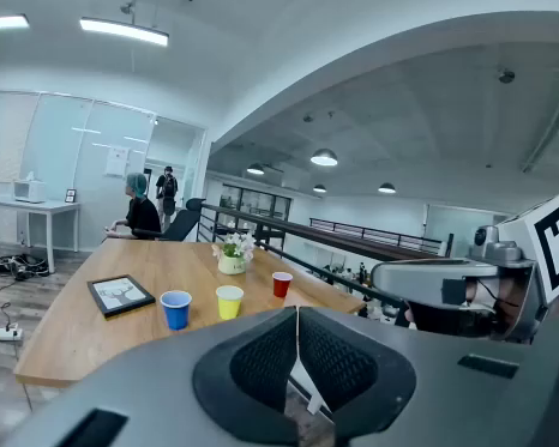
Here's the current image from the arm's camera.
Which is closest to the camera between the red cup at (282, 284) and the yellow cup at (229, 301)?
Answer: The yellow cup.
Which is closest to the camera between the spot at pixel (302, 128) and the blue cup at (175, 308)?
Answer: The blue cup at (175, 308).
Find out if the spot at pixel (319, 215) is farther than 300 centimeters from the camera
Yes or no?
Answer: Yes.
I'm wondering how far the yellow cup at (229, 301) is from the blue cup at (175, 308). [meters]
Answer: Around 0.140 meters.
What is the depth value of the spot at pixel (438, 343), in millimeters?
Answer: Roughly 47 millimeters from the viewpoint.
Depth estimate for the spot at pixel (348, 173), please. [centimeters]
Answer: Somewhere near 549.3 centimeters.
